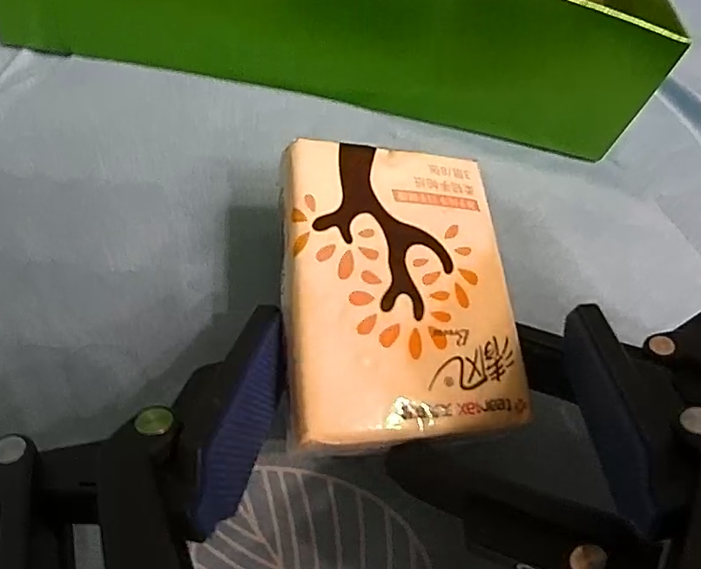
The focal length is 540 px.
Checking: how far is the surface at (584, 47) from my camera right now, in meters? Relative to the camera, the surface at (584, 47) sits at a depth of 0.154 m.
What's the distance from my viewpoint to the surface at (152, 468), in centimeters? Seen from the camera, the surface at (152, 468) lies at a depth of 7.6 cm.
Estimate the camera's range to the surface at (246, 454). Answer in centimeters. The camera sees the surface at (246, 454) at a depth of 9.7 cm.
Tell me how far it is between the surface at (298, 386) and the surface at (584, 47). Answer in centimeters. The actual distance between the surface at (298, 386) and the surface at (584, 47) is close to 14.2 cm.
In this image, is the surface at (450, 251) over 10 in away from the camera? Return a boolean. False
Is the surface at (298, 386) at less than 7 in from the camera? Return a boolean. True
